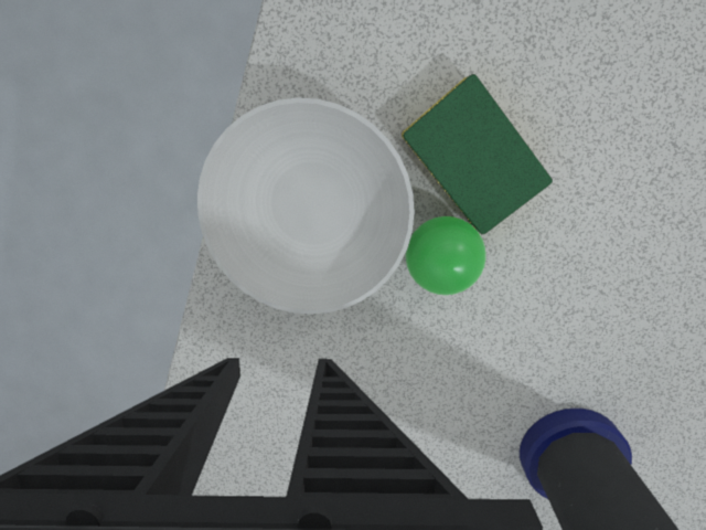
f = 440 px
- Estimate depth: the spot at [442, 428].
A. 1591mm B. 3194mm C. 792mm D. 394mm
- D
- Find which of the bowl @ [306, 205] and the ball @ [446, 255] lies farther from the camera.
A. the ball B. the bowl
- B
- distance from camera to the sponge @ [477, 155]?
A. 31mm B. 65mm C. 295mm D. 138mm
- C
